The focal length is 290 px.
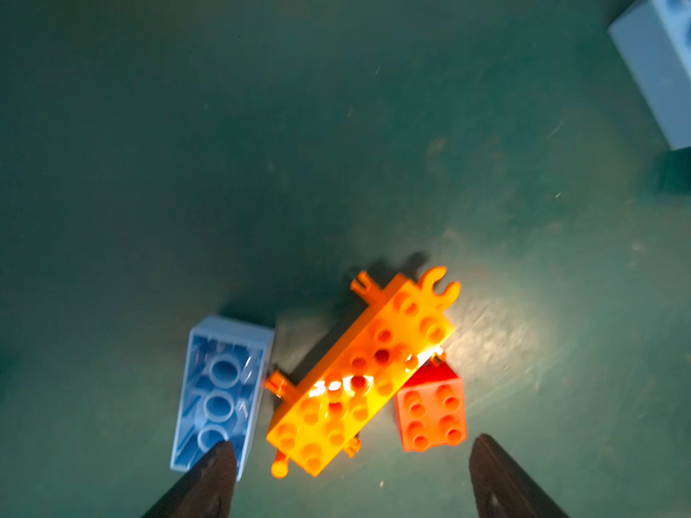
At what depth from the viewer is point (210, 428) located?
4.91 inches

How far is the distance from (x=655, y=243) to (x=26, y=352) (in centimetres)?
32.1

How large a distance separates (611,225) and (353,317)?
0.14 meters

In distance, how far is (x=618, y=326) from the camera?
0.15 metres

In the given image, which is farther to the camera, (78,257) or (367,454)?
(367,454)

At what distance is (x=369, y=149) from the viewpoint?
13.8cm

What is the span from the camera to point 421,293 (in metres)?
0.13

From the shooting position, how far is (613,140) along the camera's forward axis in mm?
143

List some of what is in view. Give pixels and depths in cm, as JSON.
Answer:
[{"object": "long orange lego", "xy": [362, 372], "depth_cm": 12.8}]

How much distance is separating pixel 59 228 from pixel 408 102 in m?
0.17

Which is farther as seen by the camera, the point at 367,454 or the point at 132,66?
the point at 367,454

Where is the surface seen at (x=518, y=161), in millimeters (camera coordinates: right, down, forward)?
(83, -43, 142)

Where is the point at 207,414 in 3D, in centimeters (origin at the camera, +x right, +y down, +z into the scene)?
(-6.1, 6.4, 12.3)

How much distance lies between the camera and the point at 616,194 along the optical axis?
0.480 ft

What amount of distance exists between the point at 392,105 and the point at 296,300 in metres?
0.10

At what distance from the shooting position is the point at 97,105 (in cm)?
13.0

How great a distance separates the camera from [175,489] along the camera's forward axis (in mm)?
68
